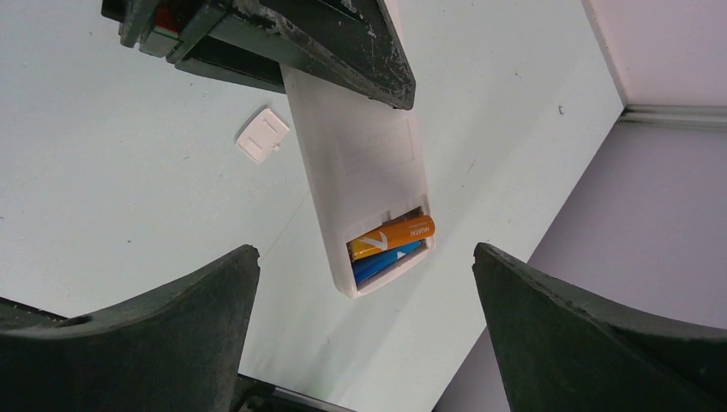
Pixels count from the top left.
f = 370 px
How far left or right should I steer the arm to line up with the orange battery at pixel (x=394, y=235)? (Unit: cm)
right: 1.3
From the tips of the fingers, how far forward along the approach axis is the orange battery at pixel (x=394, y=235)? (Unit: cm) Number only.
0.9
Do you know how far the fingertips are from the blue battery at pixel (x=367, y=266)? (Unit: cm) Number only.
1.1
